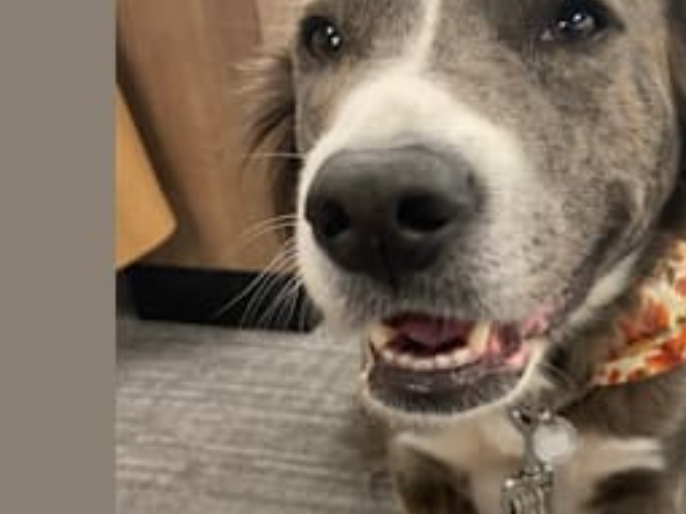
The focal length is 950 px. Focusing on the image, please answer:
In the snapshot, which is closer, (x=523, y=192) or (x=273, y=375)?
(x=523, y=192)

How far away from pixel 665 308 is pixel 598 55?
0.36 metres

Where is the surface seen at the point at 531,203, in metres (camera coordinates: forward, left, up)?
(0.97, -0.19, 0.06)

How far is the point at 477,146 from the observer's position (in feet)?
3.12

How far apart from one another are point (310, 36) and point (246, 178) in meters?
1.18

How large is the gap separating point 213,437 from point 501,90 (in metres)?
1.48

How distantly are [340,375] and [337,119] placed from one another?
60.5 inches

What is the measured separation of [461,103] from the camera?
1003mm

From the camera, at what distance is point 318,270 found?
102 cm

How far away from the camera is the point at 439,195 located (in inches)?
36.1

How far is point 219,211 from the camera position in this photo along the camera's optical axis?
275 cm

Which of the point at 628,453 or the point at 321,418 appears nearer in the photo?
the point at 628,453

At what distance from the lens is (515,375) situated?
1.06 meters

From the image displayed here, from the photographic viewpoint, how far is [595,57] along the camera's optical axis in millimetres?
1145

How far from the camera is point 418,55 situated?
1.10 meters

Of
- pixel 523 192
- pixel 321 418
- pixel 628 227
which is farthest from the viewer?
pixel 321 418

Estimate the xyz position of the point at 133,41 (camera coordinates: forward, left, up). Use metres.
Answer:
(2.61, 0.53, 0.55)

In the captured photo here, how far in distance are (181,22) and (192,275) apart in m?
0.73

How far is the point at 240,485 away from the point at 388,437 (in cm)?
76

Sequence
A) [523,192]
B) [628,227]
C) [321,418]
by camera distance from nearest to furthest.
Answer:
1. [523,192]
2. [628,227]
3. [321,418]

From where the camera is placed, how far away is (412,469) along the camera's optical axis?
1.42 meters

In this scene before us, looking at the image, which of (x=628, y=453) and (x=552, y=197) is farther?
(x=628, y=453)

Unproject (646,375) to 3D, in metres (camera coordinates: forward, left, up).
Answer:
(1.24, -0.41, -0.16)
